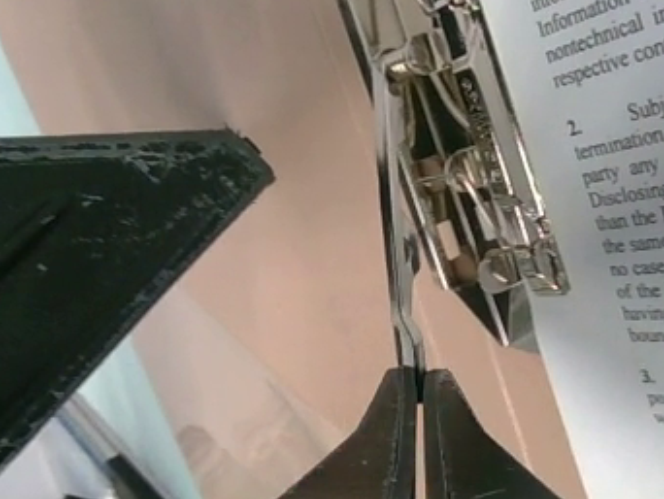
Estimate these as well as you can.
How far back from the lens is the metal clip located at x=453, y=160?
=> around 6.1 inches
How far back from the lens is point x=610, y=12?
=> around 4.7 inches
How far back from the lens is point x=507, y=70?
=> around 5.5 inches
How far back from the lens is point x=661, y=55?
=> around 4.6 inches
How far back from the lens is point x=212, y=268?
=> around 11.2 inches
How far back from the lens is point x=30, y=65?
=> around 14.2 inches
